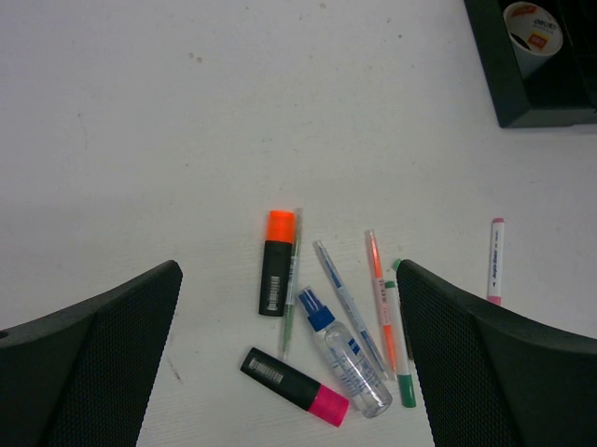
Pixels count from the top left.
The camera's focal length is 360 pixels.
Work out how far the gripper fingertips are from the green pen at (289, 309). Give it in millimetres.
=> 211 millimetres.
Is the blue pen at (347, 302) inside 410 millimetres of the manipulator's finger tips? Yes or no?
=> Yes.
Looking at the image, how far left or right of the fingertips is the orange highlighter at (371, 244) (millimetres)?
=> Right by 80 millimetres.
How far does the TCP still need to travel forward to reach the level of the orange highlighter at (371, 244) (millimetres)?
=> 161 millimetres.
